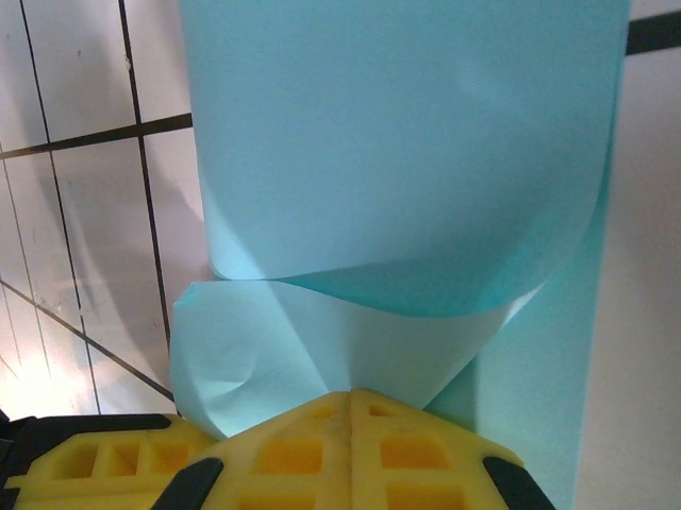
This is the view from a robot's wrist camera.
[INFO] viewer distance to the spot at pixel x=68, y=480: 10.9 cm
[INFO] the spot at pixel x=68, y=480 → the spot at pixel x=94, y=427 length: 1.7 cm
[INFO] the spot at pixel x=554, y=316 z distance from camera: 6.3 cm
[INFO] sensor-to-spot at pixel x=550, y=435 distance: 6.7 cm
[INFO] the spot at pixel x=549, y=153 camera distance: 5.9 cm
